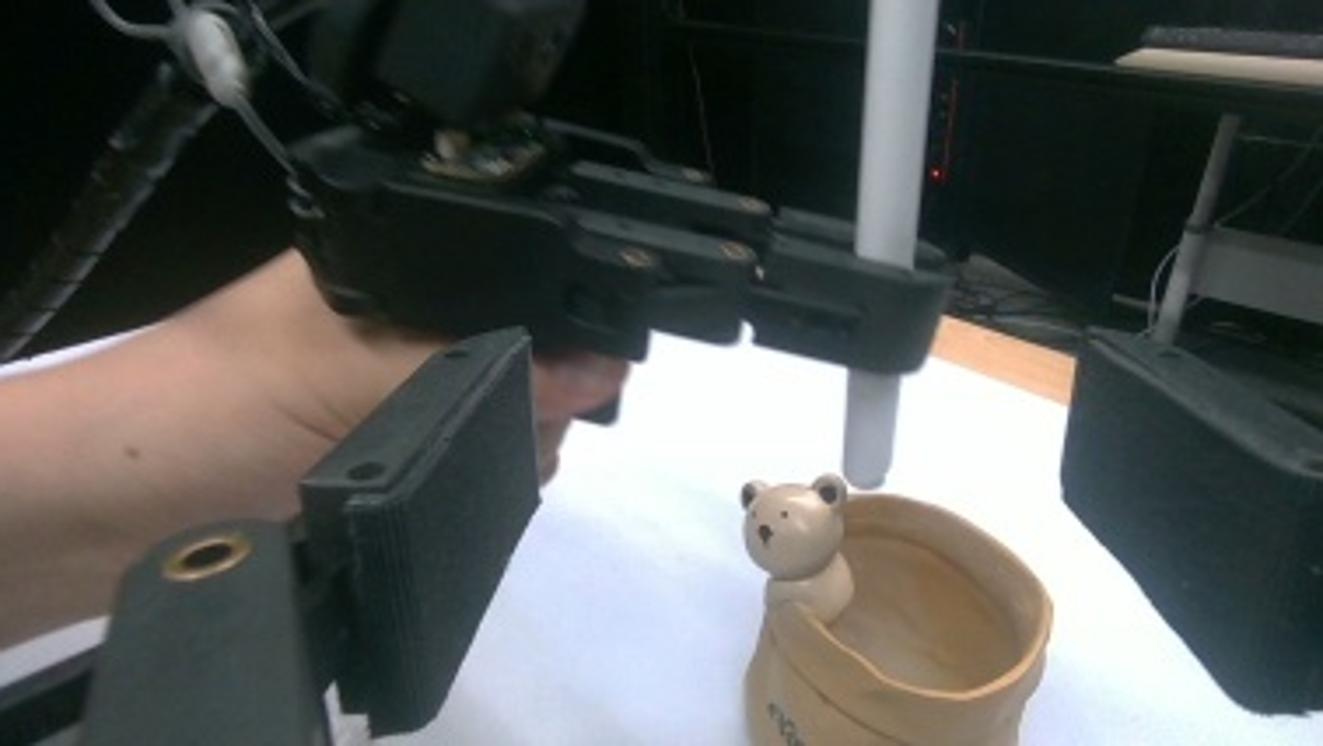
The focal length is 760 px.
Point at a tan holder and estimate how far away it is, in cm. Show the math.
Location: (852, 688)
Edges: (764, 619), (1051, 619)
Apparent size = 1051 - 764 = 287 px
True size ≈ 7.7 cm
Distance from the camera = focal length * true size / apparent size = 760 * 7.7 / 287 = 20.4 cm
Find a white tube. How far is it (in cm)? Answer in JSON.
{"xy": [883, 197], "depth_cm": 15.8}
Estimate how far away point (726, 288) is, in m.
0.151
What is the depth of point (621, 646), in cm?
28.6
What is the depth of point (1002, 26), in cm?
191.7
